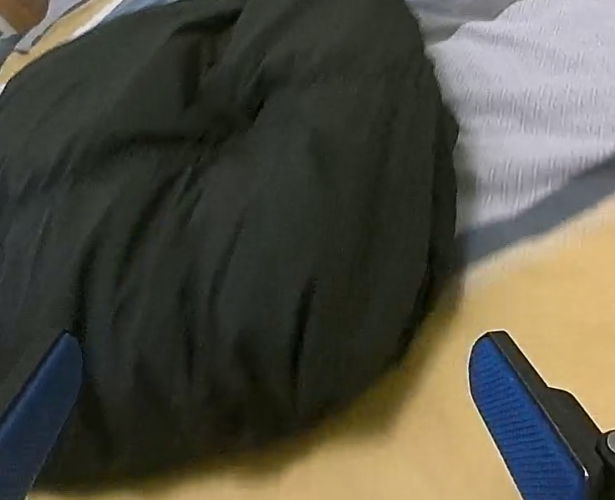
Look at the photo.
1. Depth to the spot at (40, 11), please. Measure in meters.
roughly 1.54 meters
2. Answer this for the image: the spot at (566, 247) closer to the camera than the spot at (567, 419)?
no
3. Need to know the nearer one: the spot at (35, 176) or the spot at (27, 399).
the spot at (27, 399)
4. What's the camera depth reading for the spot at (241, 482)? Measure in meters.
roughly 0.24 meters
